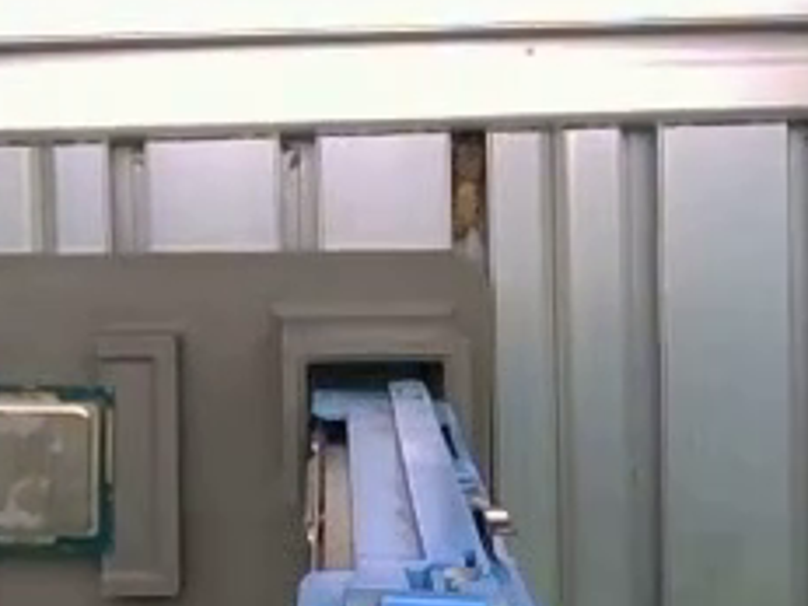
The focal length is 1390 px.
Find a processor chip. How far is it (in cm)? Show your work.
Pixel: (33, 481)
Edge pixels: (27, 549), (32, 385)
Apparent size = √((32 − 27)² + (549 − 385)²) = 164 px
Real size ≈ 3.7 cm
Distance = focal length × real size ÷ apparent size = 1390 × 3.7 ÷ 164 = 31.4 cm
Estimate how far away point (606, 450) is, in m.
0.329
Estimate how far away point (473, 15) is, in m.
0.324
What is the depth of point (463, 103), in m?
0.326
